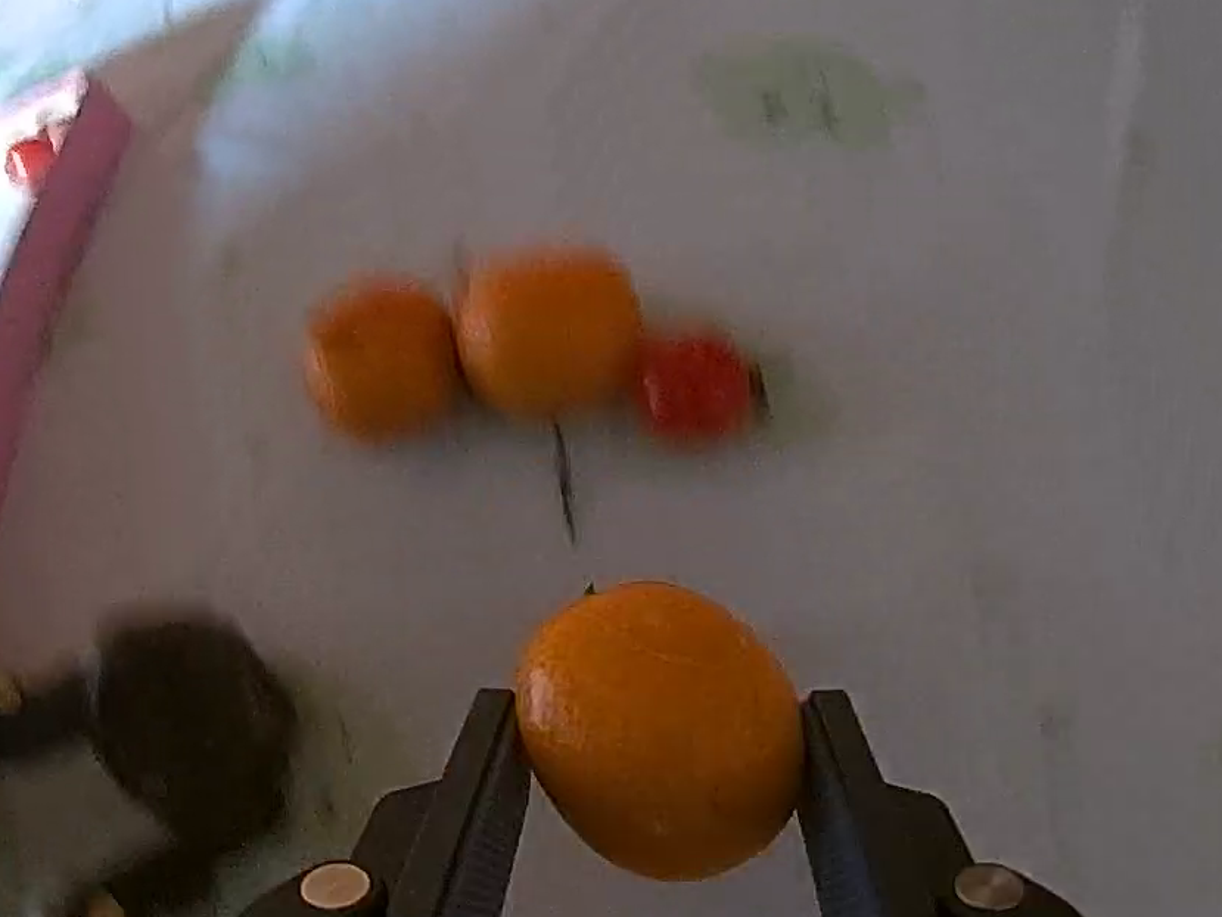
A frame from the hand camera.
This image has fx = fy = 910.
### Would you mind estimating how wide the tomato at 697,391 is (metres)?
That'd be about 0.025 m.

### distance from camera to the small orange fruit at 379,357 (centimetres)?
19.1 cm from the camera.

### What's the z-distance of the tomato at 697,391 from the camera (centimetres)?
I'd say 18.7 cm.

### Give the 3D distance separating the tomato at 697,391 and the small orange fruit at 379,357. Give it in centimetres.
roughly 7.0 cm

